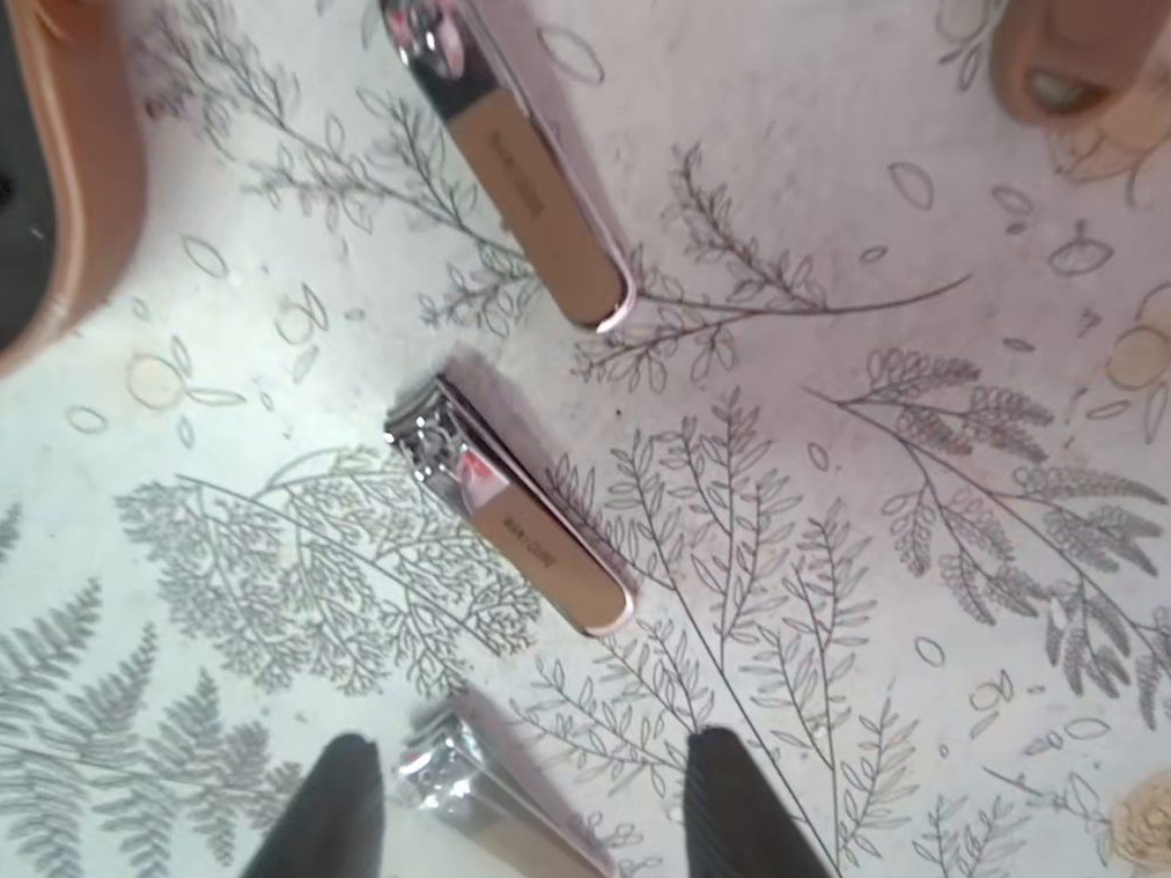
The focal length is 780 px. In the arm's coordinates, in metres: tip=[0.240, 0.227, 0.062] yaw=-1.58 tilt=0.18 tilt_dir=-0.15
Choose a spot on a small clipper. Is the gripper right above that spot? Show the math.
Small clipper: at (466, 469)
Where the gripper would land: (526, 585)
Error right in the image ~ -0.009 m
Error up in the image ~ 0.023 m
Image right, in the arm's axes = (cos(yaw), sin(yaw)) = (cos(-1.58), sin(-1.58)) = (-0.009, -1.000)
Image up, in the arm's axes = (-sin(yaw), cos(yaw)) = (1.000, -0.009)
Move = error right * image right + error up * image up = -0.009 * (-0.009, -1.000) + 0.023 * (1.000, -0.009) = (0.023, 0.009) m
New position = tip + move = (0.240, 0.227) + (0.023, 0.009) = (0.263, 0.236) m
Distance to move = sqrt(0.023**2 + 0.009**2) = 0.025 m
Lined up (within 0.02 m)? 0.025 >= 0.02, so no
